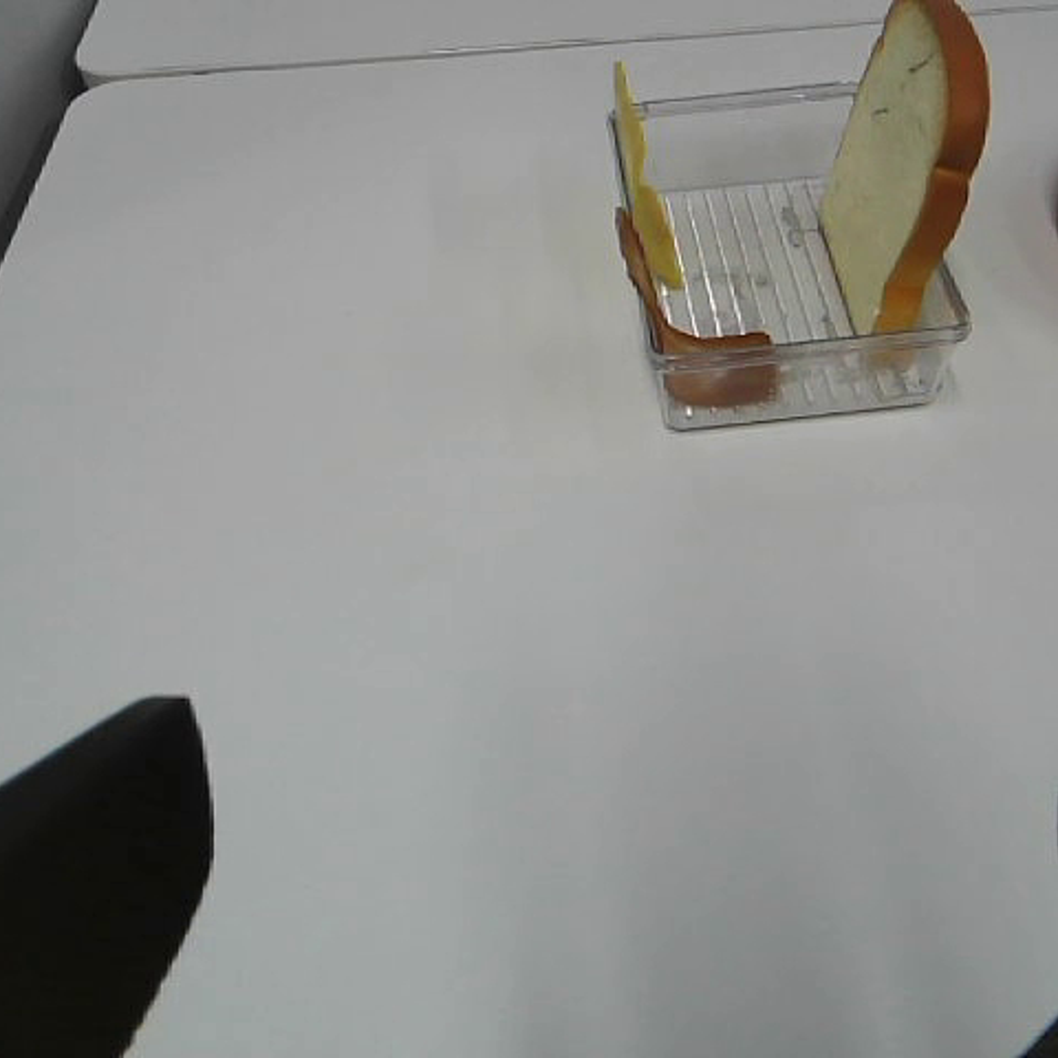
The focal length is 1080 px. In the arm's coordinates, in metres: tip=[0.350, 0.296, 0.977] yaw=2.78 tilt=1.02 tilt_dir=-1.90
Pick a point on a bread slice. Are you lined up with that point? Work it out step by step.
Bread slice: at (915, 126)
Where the gripper would land if it went straight down: below the picture
Error right in the picture ≈ 0.112 m
Error up in the picture ≈ 0.338 m
Picture right, in the arm's axes = (cos(yaw), sin(yaw)) = (cos(2.78), sin(2.78)) = (-0.935, 0.354)
Picture up, in the arm's axes = (-sin(yaw), cos(yaw)) = (-0.354, -0.935)
Move = error right · picture right + error up · picture up = 0.112 · (-0.935, 0.354) + 0.338 · (-0.354, -0.935) = (-0.224, -0.276) m
Goal = tip + move = (0.350, 0.296) + (-0.224, -0.276) = (0.126, 0.020) m
Length of the move = √((-0.224)² + (-0.276)²) = 0.355 m
Lined up (within 0.02 m)? 0.355 ≥ 0.02, so no
